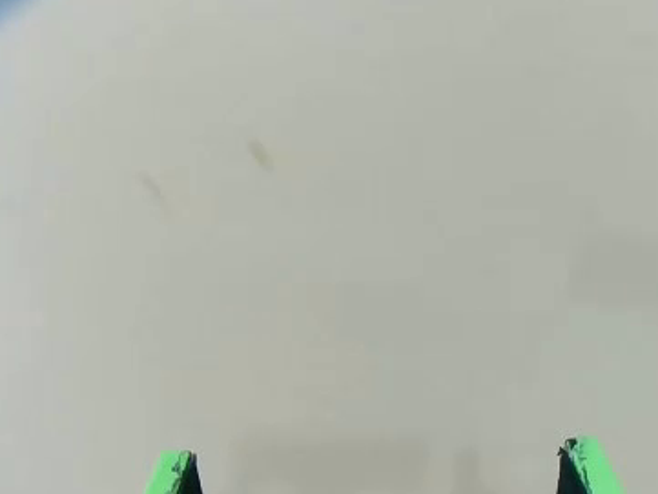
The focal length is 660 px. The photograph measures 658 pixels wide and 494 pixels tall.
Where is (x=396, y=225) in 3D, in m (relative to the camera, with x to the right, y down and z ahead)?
(0.031, -0.010, 0.304)

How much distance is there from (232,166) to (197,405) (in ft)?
0.386

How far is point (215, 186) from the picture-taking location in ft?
1.074

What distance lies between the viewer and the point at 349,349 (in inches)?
11.64

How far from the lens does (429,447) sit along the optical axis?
0.913 ft

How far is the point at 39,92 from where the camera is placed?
36.7cm

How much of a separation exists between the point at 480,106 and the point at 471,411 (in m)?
0.144

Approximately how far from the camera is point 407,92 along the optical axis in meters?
0.318

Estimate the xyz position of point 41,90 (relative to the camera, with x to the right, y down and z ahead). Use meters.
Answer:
(-0.174, -0.094, 0.367)

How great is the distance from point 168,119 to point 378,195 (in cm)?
12.2

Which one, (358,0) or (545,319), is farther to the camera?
(358,0)

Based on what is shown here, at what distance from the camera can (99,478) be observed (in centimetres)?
30.4

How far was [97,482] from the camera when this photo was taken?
0.304 m

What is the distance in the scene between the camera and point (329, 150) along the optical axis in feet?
1.049

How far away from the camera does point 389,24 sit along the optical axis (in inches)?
12.96

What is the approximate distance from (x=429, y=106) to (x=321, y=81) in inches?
2.23

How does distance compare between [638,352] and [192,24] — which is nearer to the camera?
[638,352]

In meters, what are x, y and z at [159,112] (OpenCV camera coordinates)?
(-0.092, -0.072, 0.345)

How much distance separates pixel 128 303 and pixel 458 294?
6.37 inches

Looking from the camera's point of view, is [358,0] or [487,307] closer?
[487,307]

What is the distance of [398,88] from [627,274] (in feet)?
0.466
